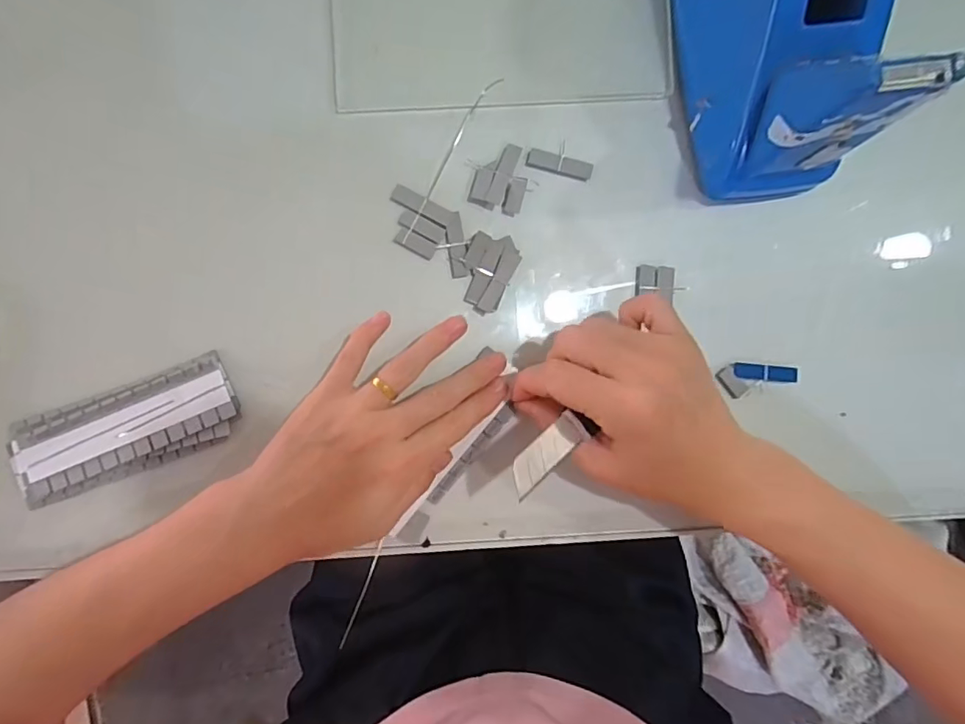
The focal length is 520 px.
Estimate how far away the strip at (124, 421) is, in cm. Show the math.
Endpoints: (12, 473), (235, 391)
Actual size: about 13.9 cm
Size in pixels = sqrt((235 - 12)^2 + (473 - 391)^2) = 238 px
Depth = focal length * actual size / size in pixels = 520 * 13.9 / 238 = 30.4 cm
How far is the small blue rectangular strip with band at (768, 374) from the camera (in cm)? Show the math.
Endpoints: (732, 370), (798, 376)
Actual size: about 4.0 cm
Size in pixels = sqrt((798 - 732)^2 + (376 - 370)^2) = 66 px
Depth = focal length * actual size / size in pixels = 520 * 4.0 / 66 = 31.5 cm
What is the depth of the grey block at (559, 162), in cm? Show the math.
Endpoints: (526, 155), (592, 173)
Actual size: about 4.1 cm
Size in pixels = sqrt((592 - 526)^2 + (173 - 155)^2) = 68 px
Depth = focal length * actual size / size in pixels = 520 * 4.1 / 68 = 31.4 cm
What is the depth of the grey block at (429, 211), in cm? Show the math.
Endpoints: (391, 193), (448, 223)
Actual size: about 3.9 cm
Size in pixels = sqrt((448 - 391)^2 + (223 - 193)^2) = 64 px
Depth = focal length * actual size / size in pixels = 520 * 3.9 / 64 = 31.7 cm
